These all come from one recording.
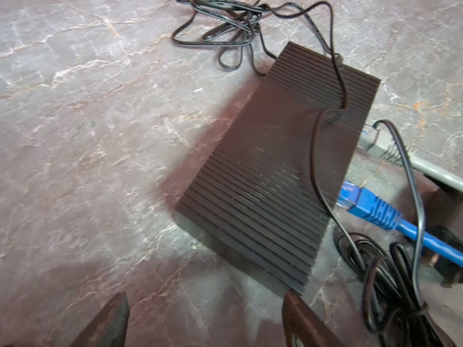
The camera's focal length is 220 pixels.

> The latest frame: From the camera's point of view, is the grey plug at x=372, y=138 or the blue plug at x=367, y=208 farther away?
The grey plug
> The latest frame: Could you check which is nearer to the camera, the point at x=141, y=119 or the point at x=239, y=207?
The point at x=239, y=207
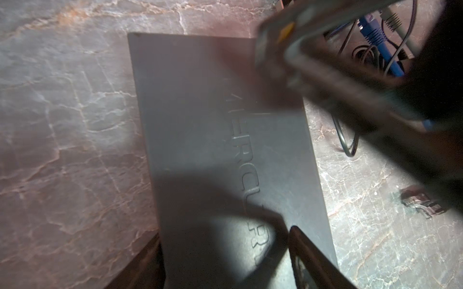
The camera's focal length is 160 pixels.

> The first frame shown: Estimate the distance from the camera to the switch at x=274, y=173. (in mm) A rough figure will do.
119 millimeters
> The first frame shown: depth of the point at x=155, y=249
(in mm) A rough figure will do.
119 millimeters
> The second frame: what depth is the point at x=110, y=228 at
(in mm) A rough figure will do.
91 millimeters
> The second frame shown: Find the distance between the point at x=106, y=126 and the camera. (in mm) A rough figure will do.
95 millimeters
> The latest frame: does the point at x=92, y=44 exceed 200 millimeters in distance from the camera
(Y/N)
N
